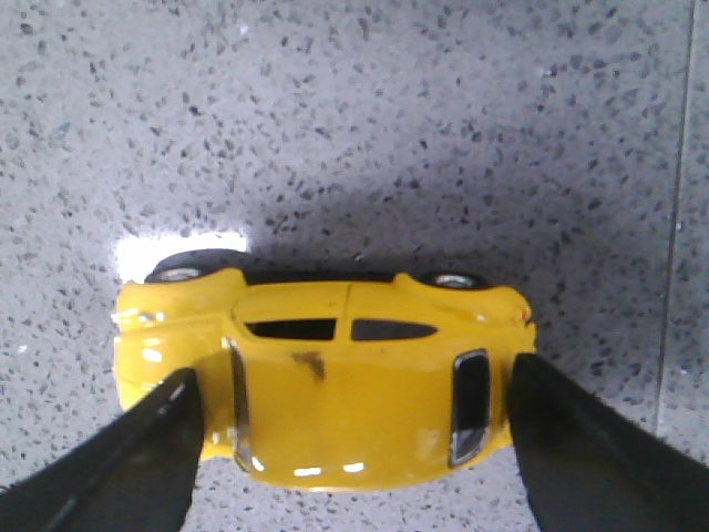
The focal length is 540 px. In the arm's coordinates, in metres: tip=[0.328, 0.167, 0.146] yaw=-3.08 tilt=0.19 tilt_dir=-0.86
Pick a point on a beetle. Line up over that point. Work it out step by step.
Beetle: at (345, 388)
Going straight down, the gripper lands at: (365, 403)
Offset right in the picture ≈ -0.004 m
Offset up in the picture ≈ 0.006 m
Picture right, in the arm's axes = (cos(yaw), sin(yaw)) = (cos(-3.08), sin(-3.08)) = (-0.998, -0.062)
Picture up, in the arm's axes = (-sin(yaw), cos(yaw)) = (0.062, -0.998)
Move = offset right * picture right + offset up * picture up = -0.004 * (-0.998, -0.062) + 0.006 * (0.062, -0.998) = (0.004, -0.006) m
Target = tip + move = (0.328, 0.167) + (0.004, -0.006) = (0.332, 0.161) m
Length of the move = sqrt(0.004^2 + (-0.006)^2) = 0.007 m
Lined up before the move (within 0.02 m)? 0.007 < 0.02, so yes
